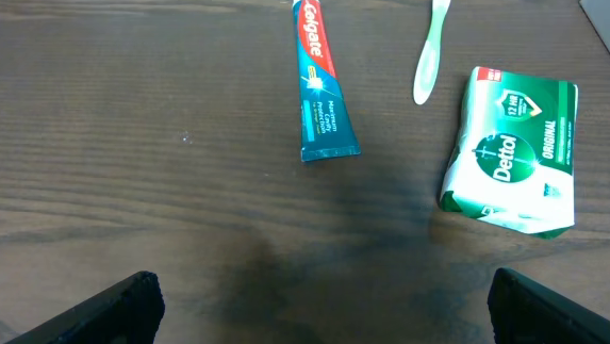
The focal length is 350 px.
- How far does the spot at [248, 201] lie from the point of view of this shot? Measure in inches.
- 7.8 in
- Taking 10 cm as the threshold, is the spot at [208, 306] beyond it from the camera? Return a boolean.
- True
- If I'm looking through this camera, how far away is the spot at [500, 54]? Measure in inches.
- 8.9 in
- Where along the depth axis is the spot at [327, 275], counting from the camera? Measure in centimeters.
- 17.5 cm
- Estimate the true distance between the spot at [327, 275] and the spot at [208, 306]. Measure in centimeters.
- 6.2 cm
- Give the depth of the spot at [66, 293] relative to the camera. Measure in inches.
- 7.3 in
